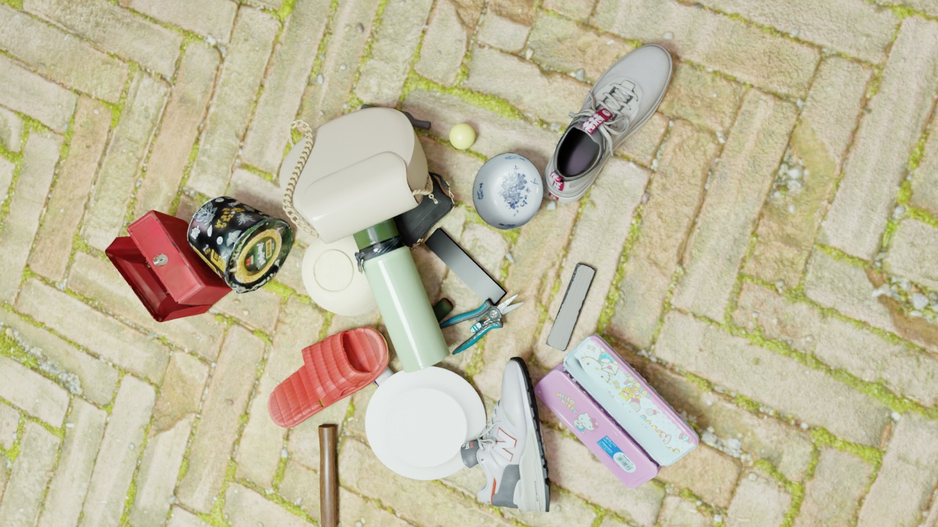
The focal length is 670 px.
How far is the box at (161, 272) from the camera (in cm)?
109.1
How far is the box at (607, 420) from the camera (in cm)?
97.7
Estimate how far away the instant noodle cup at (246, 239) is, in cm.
107.2
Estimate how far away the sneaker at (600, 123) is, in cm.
95.0
